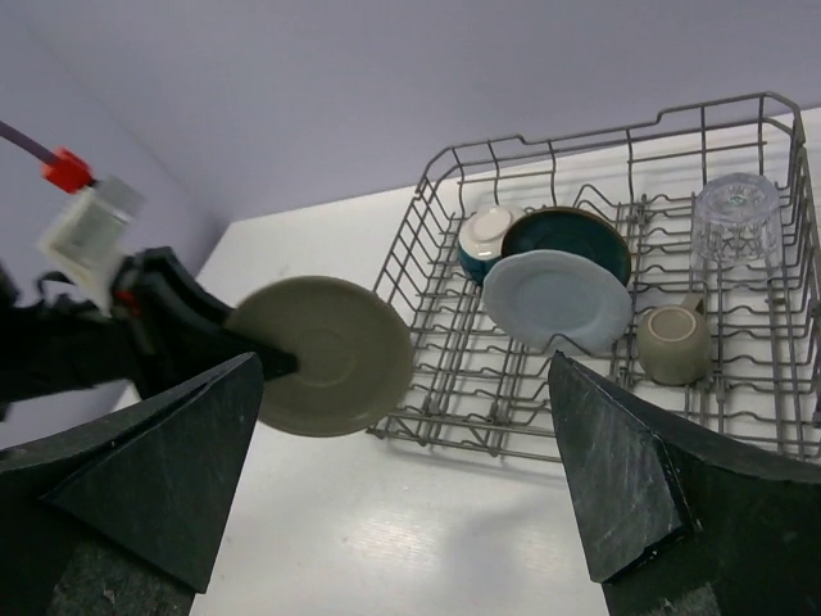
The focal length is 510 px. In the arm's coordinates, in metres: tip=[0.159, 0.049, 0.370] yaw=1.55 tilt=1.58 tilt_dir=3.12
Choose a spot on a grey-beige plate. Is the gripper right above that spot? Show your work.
Grey-beige plate: at (349, 340)
Going straight down, the gripper lands at: (605, 599)
Offset right in the picture ≈ -0.118 m
Offset up in the picture ≈ 0.140 m
Picture right, in the arm's axes = (cos(yaw), sin(yaw)) = (cos(1.55), sin(1.55)) = (0.021, 1.000)
Picture up, in the arm's axes = (-sin(yaw), cos(yaw)) = (-1.000, 0.021)
Move = offset right × picture right + offset up × picture up = -0.118 × (0.021, 1.000) + 0.140 × (-1.000, 0.021) = (-0.142, -0.115) m
Goal = tip + move = (0.159, 0.049) + (-0.142, -0.115) = (0.017, -0.066) m
Distance to move = √((-0.142)² + (-0.115)²) = 0.183 m
Lined up (within 0.02 m)? 0.183 ≥ 0.02, so no
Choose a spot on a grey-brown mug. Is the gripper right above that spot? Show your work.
Grey-brown mug: at (674, 334)
Going straight down, the gripper lands at: (605, 599)
Offset right in the picture ≈ 0.112 m
Offset up in the picture ≈ 0.194 m
Picture right, in the arm's axes = (cos(yaw), sin(yaw)) = (cos(1.55), sin(1.55)) = (0.021, 1.000)
Picture up, in the arm's axes = (-sin(yaw), cos(yaw)) = (-1.000, 0.021)
Move = offset right × picture right + offset up × picture up = 0.112 × (0.021, 1.000) + 0.194 × (-1.000, 0.021) = (-0.192, 0.116) m
Goal = tip + move = (0.159, 0.049) + (-0.192, 0.116) = (-0.033, 0.165) m
Distance to move = √((-0.192)² + 0.116²) = 0.224 m
Lined up (within 0.02 m)? 0.224 ≥ 0.02, so no
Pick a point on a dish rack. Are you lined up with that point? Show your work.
Dish rack: at (477, 394)
Going straight down, the gripper lands at: (605, 599)
Offset right in the picture ≈ -0.095 m
Offset up in the picture ≈ 0.213 m
Picture right, in the arm's axes = (cos(yaw), sin(yaw)) = (cos(1.55), sin(1.55)) = (0.021, 1.000)
Picture up, in the arm's axes = (-sin(yaw), cos(yaw)) = (-1.000, 0.021)
Move = offset right × picture right + offset up × picture up = -0.095 × (0.021, 1.000) + 0.213 × (-1.000, 0.021) = (-0.215, -0.091) m
Goal = tip + move = (0.159, 0.049) + (-0.215, -0.091) = (-0.056, -0.042) m
Distance to move = √((-0.215)² + (-0.091)²) = 0.233 m
Lined up (within 0.02 m)? 0.233 ≥ 0.02, so no
